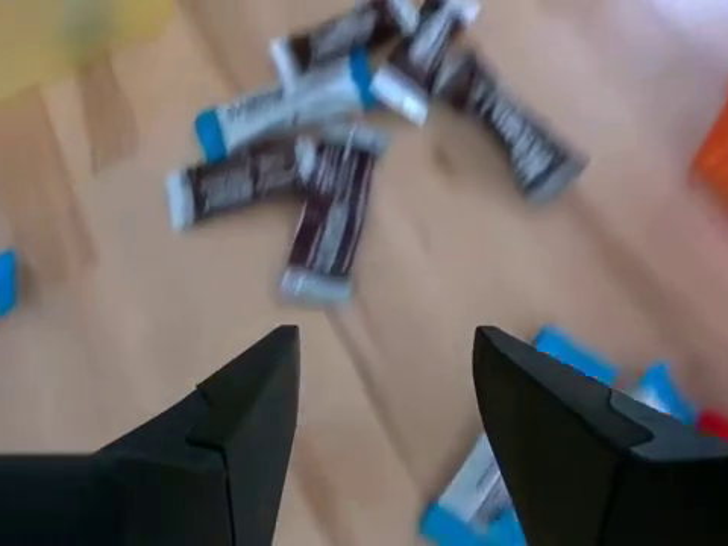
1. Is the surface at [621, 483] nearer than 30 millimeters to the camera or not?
no
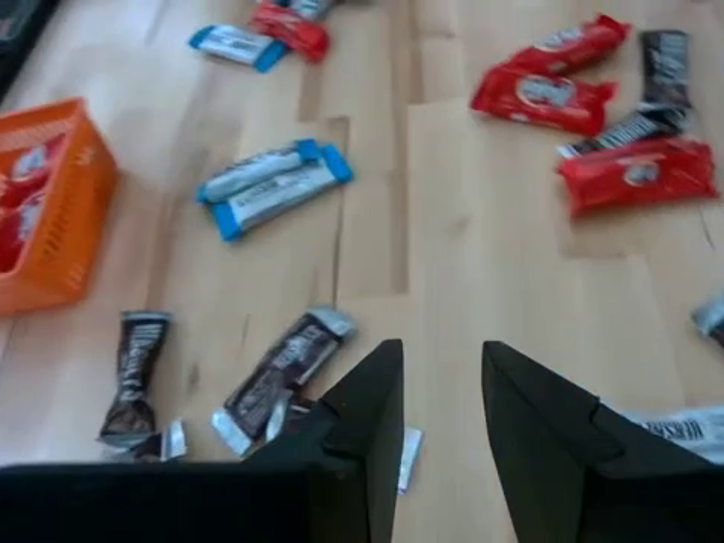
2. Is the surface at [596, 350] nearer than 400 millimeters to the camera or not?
yes
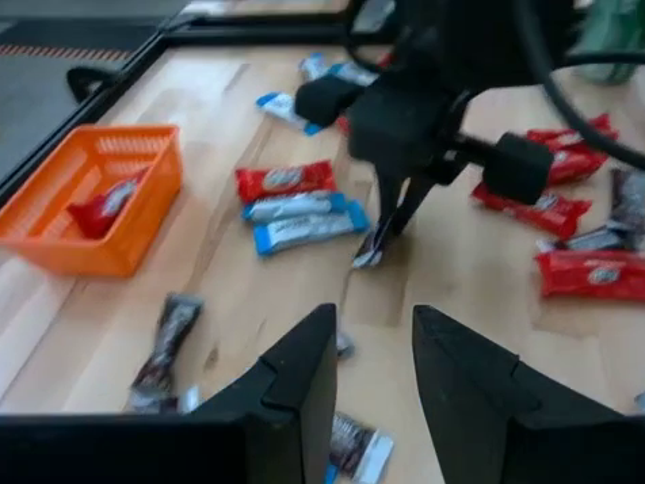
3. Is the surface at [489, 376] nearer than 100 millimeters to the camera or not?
yes
